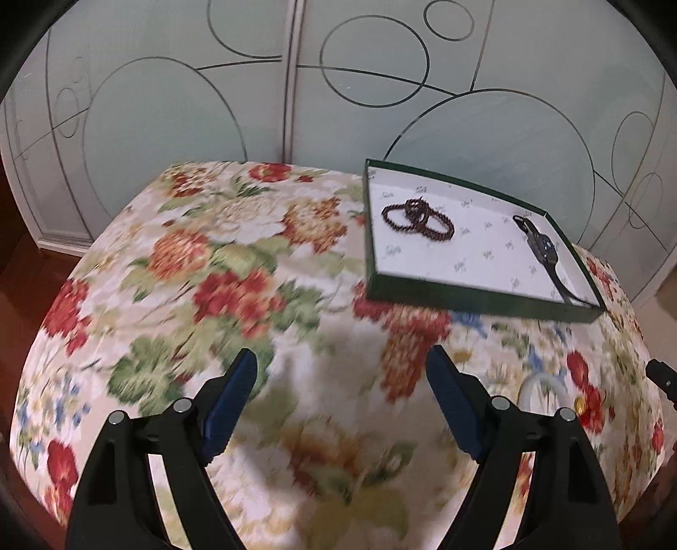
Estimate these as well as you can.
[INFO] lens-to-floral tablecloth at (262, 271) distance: 0.208 metres
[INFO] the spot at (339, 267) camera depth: 0.223 metres
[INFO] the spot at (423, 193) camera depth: 0.333 metres
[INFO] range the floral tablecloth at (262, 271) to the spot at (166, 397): 0.126 metres
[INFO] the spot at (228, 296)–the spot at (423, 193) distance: 0.283 metres
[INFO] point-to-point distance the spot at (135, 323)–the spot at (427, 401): 0.227 metres
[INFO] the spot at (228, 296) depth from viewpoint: 0.188 metres
